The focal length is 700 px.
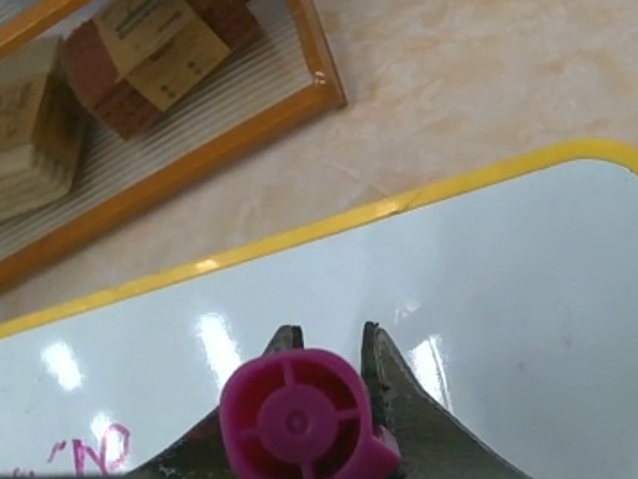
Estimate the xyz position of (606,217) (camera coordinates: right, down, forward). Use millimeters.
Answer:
(77, -6, 184)

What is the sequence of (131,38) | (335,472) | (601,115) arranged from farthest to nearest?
(131,38)
(601,115)
(335,472)

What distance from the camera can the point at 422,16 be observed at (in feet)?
1.718

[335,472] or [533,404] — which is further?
[533,404]

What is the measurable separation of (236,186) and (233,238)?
0.046 metres

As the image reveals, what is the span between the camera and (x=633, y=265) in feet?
0.595

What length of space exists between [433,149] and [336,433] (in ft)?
1.281

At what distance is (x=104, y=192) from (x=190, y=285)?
373 millimetres

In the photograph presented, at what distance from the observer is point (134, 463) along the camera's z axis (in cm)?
25.4

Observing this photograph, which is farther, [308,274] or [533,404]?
[308,274]

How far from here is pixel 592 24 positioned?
44.2 cm

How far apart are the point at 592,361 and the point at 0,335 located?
215mm

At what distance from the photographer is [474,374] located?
0.201m

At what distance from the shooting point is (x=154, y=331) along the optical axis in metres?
0.246

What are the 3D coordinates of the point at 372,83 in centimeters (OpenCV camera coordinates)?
(4.0, -11.4, 51.3)

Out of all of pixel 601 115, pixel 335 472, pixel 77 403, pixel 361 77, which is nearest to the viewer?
pixel 335 472

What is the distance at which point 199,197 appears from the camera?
540mm

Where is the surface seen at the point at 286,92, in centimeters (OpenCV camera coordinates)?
(-2.4, -11.1, 53.2)

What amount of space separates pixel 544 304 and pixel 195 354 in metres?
0.117

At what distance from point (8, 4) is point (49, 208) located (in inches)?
6.83

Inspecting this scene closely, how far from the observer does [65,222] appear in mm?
587

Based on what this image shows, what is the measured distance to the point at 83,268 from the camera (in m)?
0.566

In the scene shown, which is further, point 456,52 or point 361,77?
point 361,77
